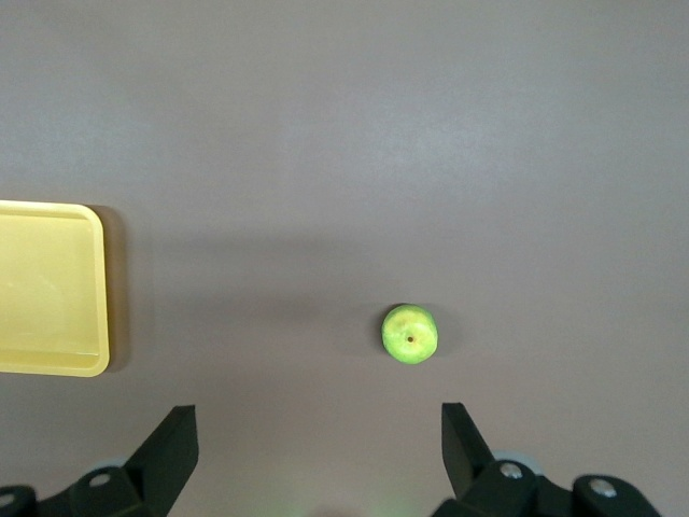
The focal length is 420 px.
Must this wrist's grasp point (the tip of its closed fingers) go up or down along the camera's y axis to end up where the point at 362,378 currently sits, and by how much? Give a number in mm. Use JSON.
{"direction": "down", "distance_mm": 126}

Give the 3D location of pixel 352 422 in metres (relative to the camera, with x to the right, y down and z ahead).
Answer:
(0.009, 0.262, 0.669)

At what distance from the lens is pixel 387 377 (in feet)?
2.136

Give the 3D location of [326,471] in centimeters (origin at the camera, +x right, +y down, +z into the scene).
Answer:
(-3.4, 35.1, 68.8)

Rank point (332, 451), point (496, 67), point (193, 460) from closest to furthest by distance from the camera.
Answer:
1. point (193, 460)
2. point (496, 67)
3. point (332, 451)

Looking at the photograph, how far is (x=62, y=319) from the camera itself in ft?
2.137

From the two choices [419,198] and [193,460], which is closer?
[193,460]

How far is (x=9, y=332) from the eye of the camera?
0.660 meters

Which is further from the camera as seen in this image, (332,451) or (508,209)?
(332,451)

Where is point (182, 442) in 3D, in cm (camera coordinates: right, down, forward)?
(-5.4, 6.0, 13.7)

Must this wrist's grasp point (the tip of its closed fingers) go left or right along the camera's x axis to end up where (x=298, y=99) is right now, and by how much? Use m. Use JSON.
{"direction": "left", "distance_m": 0.056}

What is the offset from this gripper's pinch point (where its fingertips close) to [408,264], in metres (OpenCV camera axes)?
(0.101, -0.054, 0.451)

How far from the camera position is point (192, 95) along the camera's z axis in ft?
1.905

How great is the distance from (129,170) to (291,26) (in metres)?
0.308

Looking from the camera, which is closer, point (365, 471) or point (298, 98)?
point (298, 98)

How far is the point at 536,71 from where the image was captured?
55.6 centimetres

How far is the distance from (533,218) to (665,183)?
0.186 m

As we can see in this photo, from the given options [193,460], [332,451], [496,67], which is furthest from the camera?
[332,451]

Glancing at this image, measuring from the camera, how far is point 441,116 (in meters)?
0.572

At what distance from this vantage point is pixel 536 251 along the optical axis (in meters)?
0.603

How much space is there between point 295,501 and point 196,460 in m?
0.643

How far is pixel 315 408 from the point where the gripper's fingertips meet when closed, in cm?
53.5

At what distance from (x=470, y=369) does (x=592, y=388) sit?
191 millimetres

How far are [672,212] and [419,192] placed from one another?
35.9cm

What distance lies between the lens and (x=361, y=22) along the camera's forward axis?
1.815ft

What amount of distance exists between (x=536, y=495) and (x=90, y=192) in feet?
2.251

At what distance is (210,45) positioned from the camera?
56.7 cm
